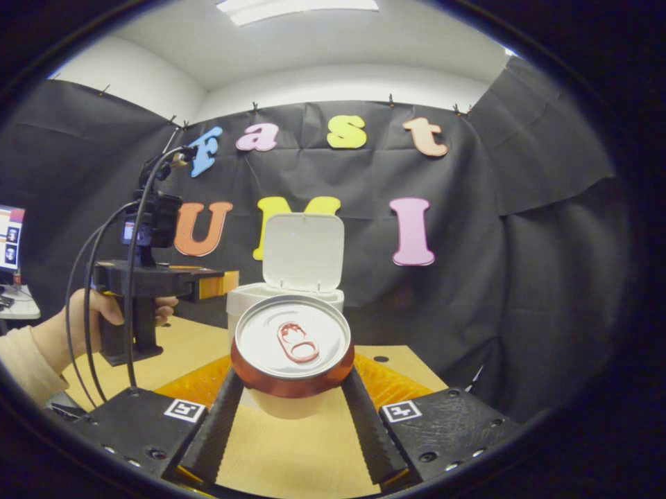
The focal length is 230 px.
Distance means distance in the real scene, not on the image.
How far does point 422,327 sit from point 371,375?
826mm

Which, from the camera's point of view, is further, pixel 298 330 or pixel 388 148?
pixel 388 148

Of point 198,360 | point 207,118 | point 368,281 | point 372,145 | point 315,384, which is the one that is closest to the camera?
point 315,384

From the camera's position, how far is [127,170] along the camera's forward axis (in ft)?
2.306

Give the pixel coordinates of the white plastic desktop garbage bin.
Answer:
(247, 299)

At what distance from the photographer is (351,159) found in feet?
3.050

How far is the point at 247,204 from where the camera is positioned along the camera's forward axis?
2.998 ft

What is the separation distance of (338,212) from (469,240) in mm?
567

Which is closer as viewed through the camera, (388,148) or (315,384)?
(315,384)

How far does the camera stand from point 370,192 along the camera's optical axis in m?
0.890

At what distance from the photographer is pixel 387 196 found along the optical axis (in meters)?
0.876

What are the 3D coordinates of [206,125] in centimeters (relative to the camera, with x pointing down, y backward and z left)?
(-89.1, -100.2, 72.7)

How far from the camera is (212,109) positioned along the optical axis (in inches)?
46.83

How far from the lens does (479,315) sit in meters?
0.755

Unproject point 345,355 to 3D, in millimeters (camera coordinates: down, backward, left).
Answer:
(57, -96, -8)

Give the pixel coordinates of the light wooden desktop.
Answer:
[281,450]

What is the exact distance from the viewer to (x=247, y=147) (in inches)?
38.07

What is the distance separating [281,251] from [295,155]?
67.4cm

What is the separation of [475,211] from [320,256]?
759 mm
